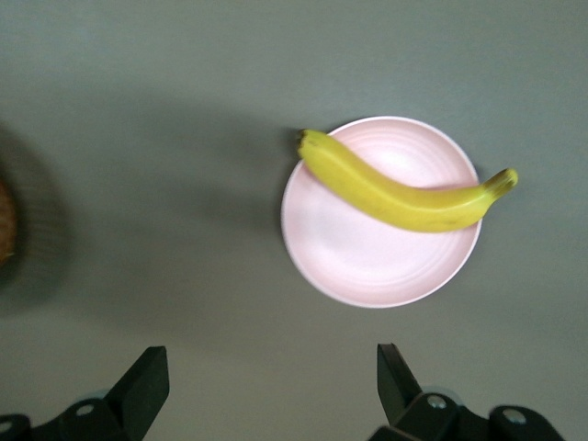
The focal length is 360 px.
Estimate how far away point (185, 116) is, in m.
0.365
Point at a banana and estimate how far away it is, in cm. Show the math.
Position in the image: (407, 207)
Opposite edges: (310, 170), (490, 205)
Span in pixels = sqrt((490 - 310)**2 + (205 - 170)**2) = 183 px
Physical span ~ 16.8 cm
Distance = focal length * physical span / span in pixels = 360 * 16.8 / 183 = 33.0 cm
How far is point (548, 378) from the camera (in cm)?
41.6
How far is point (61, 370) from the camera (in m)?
0.460
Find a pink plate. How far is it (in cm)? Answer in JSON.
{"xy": [366, 262], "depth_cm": 38.2}
